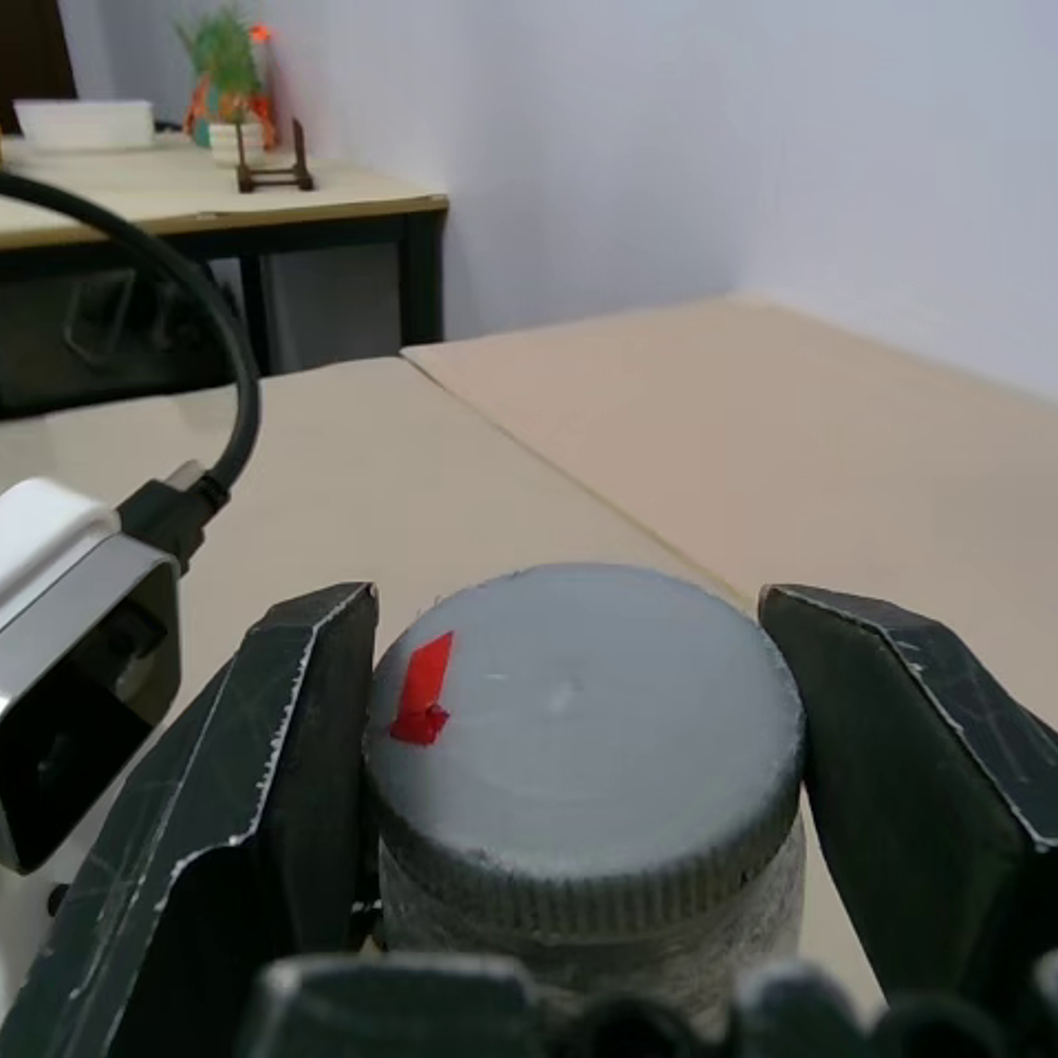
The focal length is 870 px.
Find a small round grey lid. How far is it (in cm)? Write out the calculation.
Pixel: (585, 728)
Edge pixels: (366, 751), (801, 751)
Size in the image = 801 − 366 = 435 px
True size ≈ 4.2 cm
Distance from the camera = focal length × true size ÷ size in the image = 870 × 4.2 ÷ 435 = 8.4 cm
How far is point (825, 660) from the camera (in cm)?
8.7
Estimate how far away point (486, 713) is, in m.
0.087
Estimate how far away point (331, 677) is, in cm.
7.8
